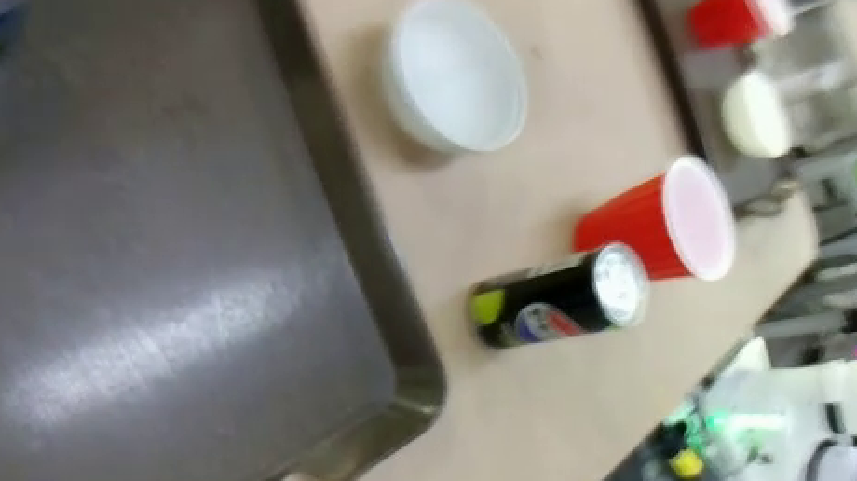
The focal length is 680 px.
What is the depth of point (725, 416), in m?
1.10
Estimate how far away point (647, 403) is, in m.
0.67
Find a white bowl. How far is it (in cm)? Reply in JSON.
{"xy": [453, 77], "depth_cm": 48.9}
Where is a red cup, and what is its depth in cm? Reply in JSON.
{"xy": [673, 220], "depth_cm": 51.9}
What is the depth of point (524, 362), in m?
0.55
